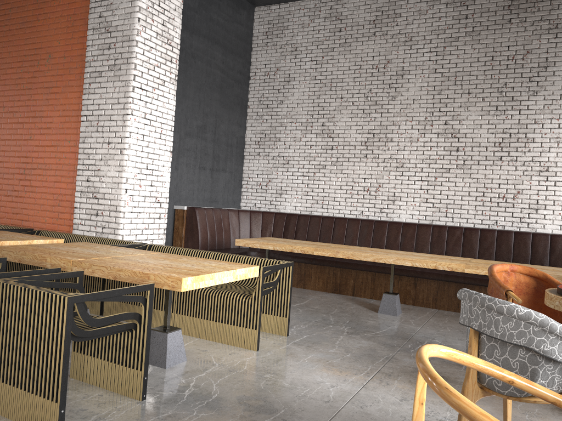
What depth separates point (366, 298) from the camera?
7060mm

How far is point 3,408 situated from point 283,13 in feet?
26.1

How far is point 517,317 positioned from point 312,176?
6.49m

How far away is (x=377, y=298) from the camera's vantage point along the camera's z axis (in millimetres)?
6987

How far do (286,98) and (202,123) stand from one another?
1.74 m

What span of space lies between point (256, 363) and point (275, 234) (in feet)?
14.6

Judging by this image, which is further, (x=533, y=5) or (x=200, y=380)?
(x=533, y=5)

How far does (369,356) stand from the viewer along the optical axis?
14.0 ft

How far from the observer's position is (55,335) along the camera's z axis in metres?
2.50

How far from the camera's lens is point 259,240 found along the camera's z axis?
6.74 meters

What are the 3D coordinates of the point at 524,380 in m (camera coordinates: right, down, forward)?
(0.74, 0.54, 1.47)

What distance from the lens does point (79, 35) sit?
6.29m

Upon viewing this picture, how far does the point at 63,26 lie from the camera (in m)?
6.43

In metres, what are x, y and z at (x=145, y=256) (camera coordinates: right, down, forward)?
(-1.13, 0.47, 4.04)

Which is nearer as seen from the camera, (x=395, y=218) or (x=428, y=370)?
(x=428, y=370)

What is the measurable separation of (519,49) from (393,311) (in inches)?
172

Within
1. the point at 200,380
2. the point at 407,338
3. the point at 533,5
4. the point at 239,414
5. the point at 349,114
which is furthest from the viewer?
the point at 349,114

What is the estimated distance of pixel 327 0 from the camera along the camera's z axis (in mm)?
8598

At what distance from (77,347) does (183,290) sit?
874 mm

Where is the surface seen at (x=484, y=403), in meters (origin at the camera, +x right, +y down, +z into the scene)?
(1.41, 1.40, 3.36)

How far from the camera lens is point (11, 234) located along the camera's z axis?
5.06m

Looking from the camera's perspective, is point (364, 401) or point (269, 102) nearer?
point (364, 401)

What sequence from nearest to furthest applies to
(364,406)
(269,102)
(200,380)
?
(364,406)
(200,380)
(269,102)
